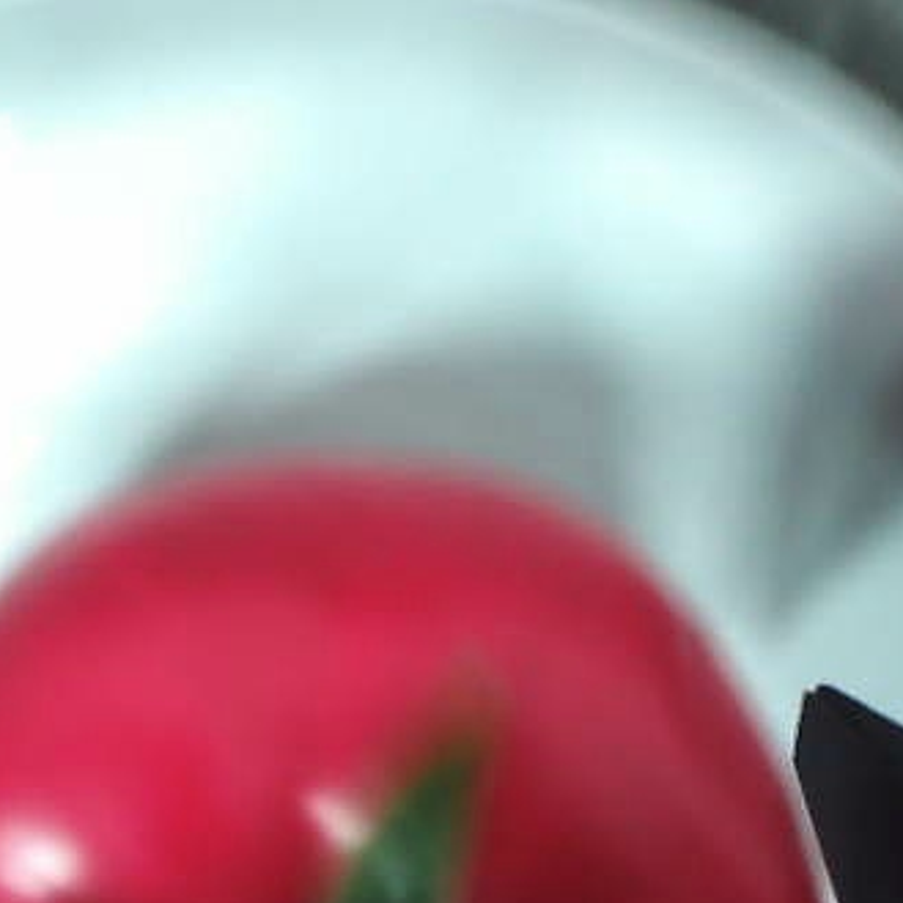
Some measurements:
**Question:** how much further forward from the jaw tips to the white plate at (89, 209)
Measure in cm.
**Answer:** 2.1

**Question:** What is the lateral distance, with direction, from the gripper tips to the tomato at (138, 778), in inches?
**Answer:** 0.6 to the left

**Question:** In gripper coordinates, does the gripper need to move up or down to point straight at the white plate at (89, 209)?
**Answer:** up

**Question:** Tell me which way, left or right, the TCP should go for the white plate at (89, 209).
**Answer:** left

